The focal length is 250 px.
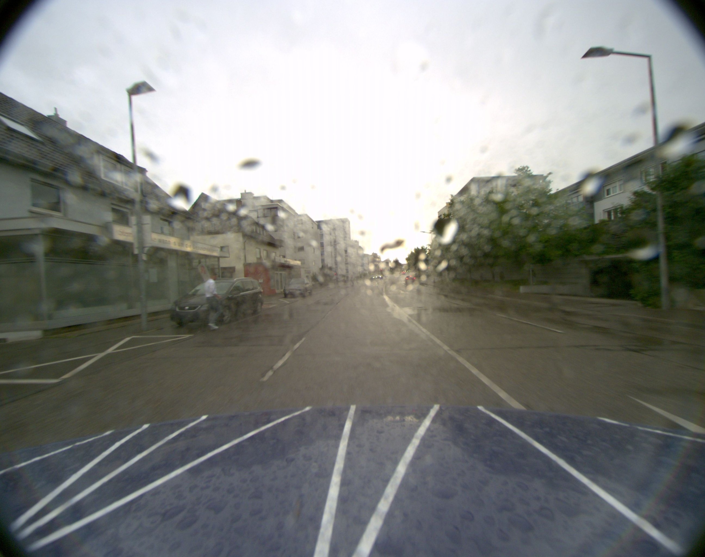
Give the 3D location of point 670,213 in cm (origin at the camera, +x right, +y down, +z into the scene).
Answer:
(1040, -221, 812)

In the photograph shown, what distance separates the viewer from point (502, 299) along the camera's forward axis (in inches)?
580

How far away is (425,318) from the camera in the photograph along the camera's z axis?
32.1ft

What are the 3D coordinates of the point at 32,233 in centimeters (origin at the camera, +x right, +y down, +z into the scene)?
(-933, -137, 718)

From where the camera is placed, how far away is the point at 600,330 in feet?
22.3

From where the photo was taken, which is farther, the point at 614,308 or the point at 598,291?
the point at 598,291

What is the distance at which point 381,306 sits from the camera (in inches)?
562

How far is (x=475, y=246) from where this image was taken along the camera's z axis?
77.9 ft

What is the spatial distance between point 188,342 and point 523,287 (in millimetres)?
20612

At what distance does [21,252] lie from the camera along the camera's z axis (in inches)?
381

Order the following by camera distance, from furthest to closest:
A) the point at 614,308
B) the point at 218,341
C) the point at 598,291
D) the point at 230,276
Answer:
the point at 230,276
the point at 598,291
the point at 614,308
the point at 218,341

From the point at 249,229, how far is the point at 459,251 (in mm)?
22853

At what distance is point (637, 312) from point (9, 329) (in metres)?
20.3

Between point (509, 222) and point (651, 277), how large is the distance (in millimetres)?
8549

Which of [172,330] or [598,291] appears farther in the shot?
[598,291]

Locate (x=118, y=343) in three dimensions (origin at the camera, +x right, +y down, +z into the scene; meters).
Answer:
(-6.74, 1.77, 7.08)

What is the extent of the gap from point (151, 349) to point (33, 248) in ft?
24.3

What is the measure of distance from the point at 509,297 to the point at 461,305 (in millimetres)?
4459

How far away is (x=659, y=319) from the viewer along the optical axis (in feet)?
24.5

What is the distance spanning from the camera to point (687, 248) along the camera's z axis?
7623 millimetres

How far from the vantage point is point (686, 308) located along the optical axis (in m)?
7.76

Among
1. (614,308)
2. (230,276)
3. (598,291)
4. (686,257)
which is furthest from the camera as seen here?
(230,276)
